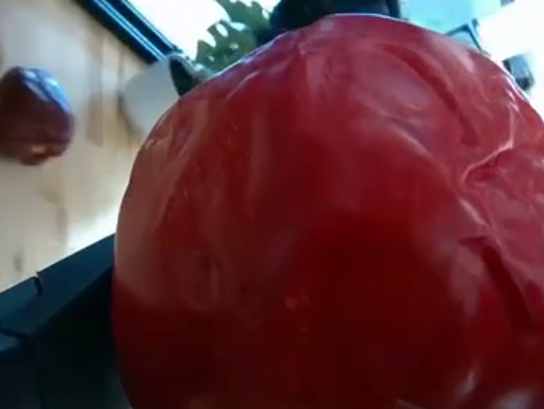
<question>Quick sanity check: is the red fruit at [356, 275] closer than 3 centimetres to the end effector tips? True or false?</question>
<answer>False</answer>
